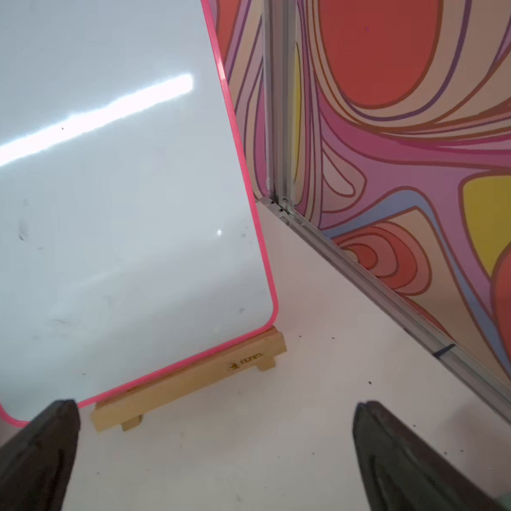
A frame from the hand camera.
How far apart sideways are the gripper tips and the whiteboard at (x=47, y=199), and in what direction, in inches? Roughly 5.7 inches left for the whiteboard at (x=47, y=199).
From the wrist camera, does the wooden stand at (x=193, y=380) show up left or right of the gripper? The wooden stand at (x=193, y=380)? left.
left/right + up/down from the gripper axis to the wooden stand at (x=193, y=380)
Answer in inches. Move 1.2 inches left and 5.7 inches down.
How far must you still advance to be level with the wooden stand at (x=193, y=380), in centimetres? Estimated 14.2 centimetres.
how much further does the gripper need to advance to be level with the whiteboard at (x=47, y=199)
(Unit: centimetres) The whiteboard at (x=47, y=199): 16.5 centimetres.
